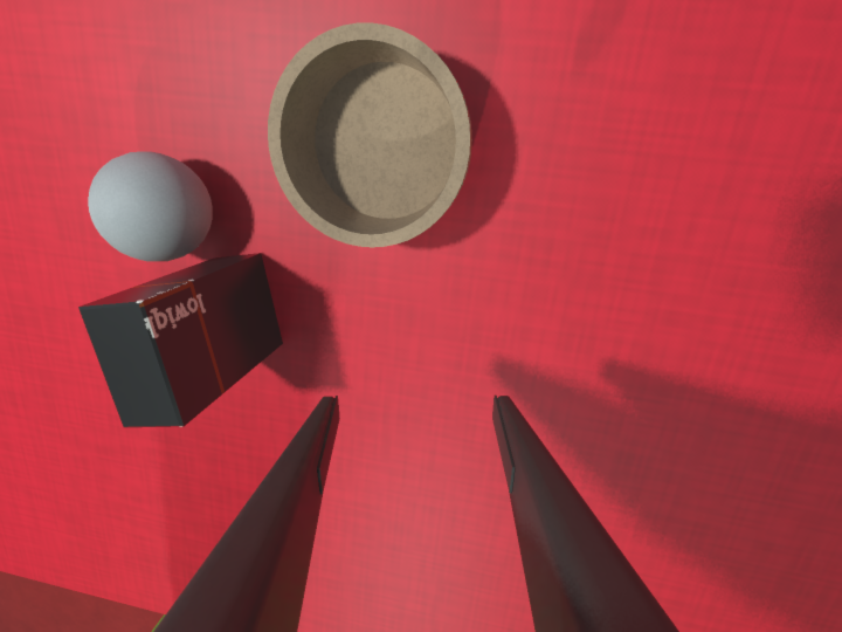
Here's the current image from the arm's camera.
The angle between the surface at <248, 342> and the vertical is 0°.
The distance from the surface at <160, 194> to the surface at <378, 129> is 77 mm.
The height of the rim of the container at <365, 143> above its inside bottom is 23 mm.
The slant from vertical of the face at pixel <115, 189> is 65°.
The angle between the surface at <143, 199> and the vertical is 54°.
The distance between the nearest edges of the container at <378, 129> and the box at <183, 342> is 36 mm.
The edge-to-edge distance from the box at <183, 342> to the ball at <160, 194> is 4 mm.
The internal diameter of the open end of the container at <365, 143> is 56 mm.
